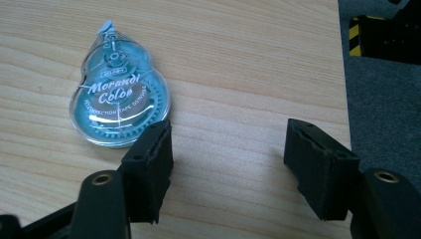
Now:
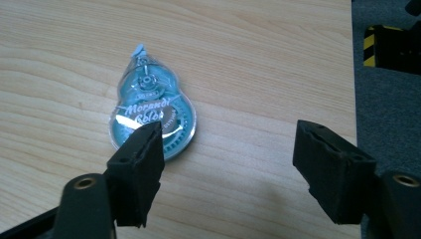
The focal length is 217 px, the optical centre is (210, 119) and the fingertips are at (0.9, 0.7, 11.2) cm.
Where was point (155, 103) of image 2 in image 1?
[123, 80]
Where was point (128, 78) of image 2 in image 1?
[93, 55]
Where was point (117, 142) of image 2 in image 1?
[80, 127]
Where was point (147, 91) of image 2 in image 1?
[114, 68]
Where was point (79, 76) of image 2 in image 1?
[40, 58]
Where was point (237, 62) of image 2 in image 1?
[217, 38]
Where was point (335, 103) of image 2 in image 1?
[323, 75]
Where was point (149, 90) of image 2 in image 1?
[116, 67]
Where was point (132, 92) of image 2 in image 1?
[97, 69]
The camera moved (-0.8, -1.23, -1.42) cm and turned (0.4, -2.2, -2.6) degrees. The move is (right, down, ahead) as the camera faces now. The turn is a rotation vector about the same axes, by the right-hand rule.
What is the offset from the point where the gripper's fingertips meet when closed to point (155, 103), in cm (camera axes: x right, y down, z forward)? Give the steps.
Match in image 1: (123, 80)
Lens distortion: small
Without the rotation = (123, 80) rotated by (-0.4, 2.2, 2.6) degrees = (134, 78)
Parallax in y = 78 - 103 = -25 px
Pixels from centre = 78 - 119 = -41 px
Depth = (focal length * move down - pixels from centre * move ahead) / parallax = (217 * (-1.23) - (-41) * (-1.42)) / (-25) = (-266.91 - 58.22) / (-25) = -325.13 / (-25) = 13.0 cm
Right of the camera = (x - centre x) * depth / focal length = (155 - 210) * 13.0 / 217 = -3.3 cm
Down from the camera = (y - centre y) * depth / focal length = (103 - 119) * 13.0 / 217 = -1.0 cm
Offset = (right, down, depth) - fingertips = (-3.3, -1.0, 13.0) - (0.9, 0.7, 11.2) = (-4.2, -1.7, 1.8) cm
Between the fingers? no
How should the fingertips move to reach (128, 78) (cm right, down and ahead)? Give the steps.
Match in image 1: (93, 55)
Lens distortion: small
Without the rotation = (93, 55) rotated by (-0.4, 2.2, 2.6) degrees = (107, 53)
Parallax in y = 53 - 78 = -25 px
Pixels from centre = 53 - 119 = -66 px
Depth = (focal length * move down - pixels from centre * move ahead) / parallax = (217 * (-1.23) - (-66) * (-1.42)) / (-25) = (-266.91 - 93.72) / (-25) = -360.63 / (-25) = 14.4 cm
Right of the camera = (x - centre x) * depth / focal length = (128 - 210) * 14.4 / 217 = -5.4 cm
Down from the camera = (y - centre y) * depth / focal length = (78 - 119) * 14.4 / 217 = -2.7 cm
Offset = (right, down, depth) - fingertips = (-5.4, -2.7, 14.4) - (0.9, 0.7, 11.2) = (-6.3, -3.4, 3.2) cm
Between the fingers? no
